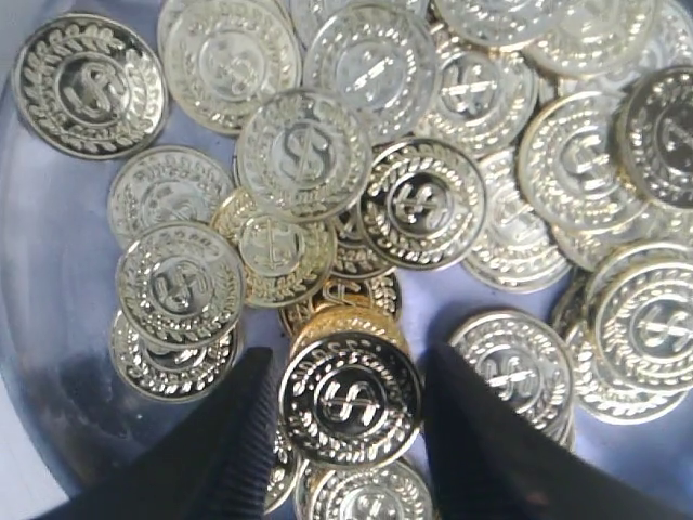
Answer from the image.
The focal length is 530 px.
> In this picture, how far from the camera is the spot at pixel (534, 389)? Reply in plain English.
Measured from the camera, the spot at pixel (534, 389) is 139 mm away.
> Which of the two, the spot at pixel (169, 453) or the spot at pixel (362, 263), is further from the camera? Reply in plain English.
Comparing the spot at pixel (169, 453) with the spot at pixel (362, 263), the object at greater depth is the spot at pixel (362, 263).
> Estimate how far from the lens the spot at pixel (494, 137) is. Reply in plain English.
The distance from the camera to the spot at pixel (494, 137) is 135 mm.
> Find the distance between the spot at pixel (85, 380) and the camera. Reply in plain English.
The distance between the lens and the spot at pixel (85, 380) is 141 mm.
